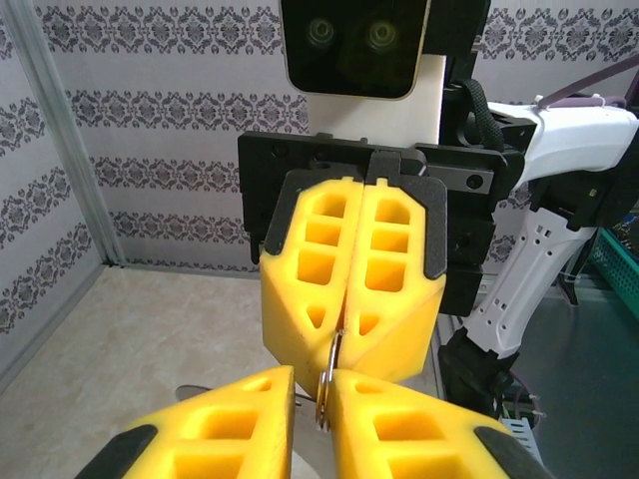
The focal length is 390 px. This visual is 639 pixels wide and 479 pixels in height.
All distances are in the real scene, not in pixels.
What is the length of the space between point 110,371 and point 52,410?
95 mm

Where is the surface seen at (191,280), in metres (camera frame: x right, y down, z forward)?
(-0.265, 0.083, 0.855)

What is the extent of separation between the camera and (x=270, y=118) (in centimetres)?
71.8

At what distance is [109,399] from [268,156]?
2.075ft

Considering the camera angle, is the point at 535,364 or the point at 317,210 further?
the point at 535,364

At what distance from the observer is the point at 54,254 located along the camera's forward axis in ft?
2.594

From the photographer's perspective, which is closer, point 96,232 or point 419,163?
point 419,163

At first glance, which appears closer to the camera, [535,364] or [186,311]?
[535,364]

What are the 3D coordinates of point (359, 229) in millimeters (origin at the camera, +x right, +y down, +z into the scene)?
(14, -4, 115)

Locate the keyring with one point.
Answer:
(324, 383)

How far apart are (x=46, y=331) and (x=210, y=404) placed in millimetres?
839

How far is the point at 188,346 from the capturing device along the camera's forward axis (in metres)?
0.710

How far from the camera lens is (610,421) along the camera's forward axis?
58.5cm

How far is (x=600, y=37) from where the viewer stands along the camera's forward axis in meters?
0.582

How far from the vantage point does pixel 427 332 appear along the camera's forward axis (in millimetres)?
108

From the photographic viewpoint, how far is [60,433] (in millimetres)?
578

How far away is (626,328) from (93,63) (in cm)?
109.4

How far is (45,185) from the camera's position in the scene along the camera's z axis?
2.473 feet
